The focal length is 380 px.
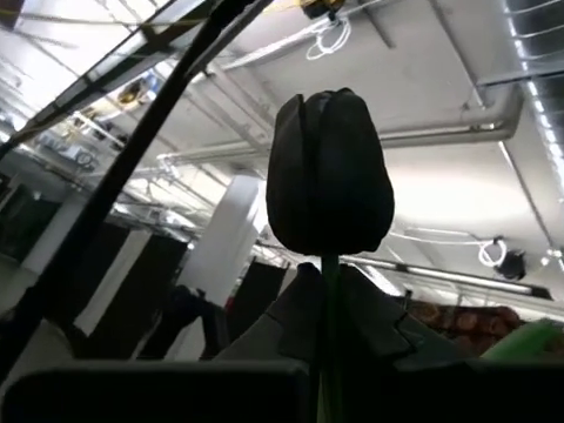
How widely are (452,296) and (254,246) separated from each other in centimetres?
245.8

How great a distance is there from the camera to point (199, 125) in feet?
13.505

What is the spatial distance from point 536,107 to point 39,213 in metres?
5.549

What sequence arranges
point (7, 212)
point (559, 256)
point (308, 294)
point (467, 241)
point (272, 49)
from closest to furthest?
point (308, 294), point (272, 49), point (559, 256), point (467, 241), point (7, 212)

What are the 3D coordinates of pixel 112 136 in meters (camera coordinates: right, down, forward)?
(-2.217, -0.975, 5.018)

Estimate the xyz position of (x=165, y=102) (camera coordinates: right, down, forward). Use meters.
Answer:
(-0.245, -0.228, 0.805)

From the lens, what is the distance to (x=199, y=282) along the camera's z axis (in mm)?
4482

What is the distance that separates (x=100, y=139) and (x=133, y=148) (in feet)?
16.089

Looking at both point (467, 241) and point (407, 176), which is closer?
point (407, 176)

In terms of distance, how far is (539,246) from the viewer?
11.137 ft

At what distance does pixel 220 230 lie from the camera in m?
4.648

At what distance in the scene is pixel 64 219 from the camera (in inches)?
204.17

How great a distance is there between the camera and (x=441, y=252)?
4161mm

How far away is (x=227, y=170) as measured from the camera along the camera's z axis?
15.600 ft

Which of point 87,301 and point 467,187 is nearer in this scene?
point 467,187

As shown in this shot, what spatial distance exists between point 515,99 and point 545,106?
0.586 metres

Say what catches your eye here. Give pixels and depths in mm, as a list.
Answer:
- near-black flower (329, 176): 97 mm

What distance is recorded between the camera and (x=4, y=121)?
4929 millimetres
